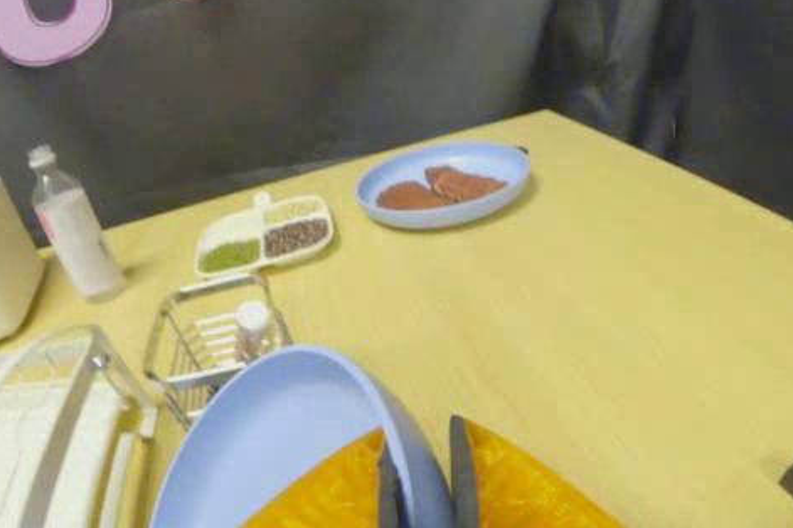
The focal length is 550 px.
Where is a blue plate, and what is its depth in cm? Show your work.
Pixel: (494, 160)
Opposite edges: (360, 202), (530, 168)
Size in pixels = √((530 - 360)² + (202 - 168)²) = 173 px
Actual size ≈ 19.8 cm
Distance from the camera = focal length · actual size / size in pixels = 550 · 19.8 / 173 = 62.9 cm
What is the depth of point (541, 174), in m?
0.643
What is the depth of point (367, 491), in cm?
10.5
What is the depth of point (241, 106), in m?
0.850
